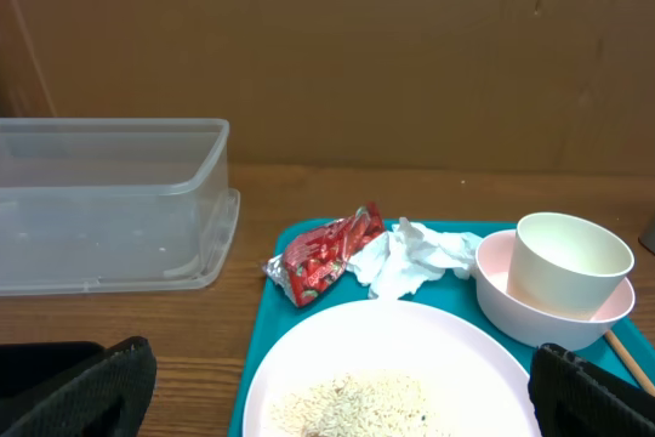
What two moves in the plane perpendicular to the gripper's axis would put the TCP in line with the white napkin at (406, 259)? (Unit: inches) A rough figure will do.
right: 2 inches and down: 5 inches
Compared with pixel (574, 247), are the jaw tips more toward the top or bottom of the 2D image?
bottom
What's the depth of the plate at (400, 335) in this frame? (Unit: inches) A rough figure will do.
12 inches
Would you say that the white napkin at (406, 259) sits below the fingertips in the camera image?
no
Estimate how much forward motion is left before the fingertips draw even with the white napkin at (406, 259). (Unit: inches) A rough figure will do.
9 inches
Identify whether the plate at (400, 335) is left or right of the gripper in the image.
right
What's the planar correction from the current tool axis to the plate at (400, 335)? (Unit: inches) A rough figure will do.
right: 2 inches and down: 6 inches
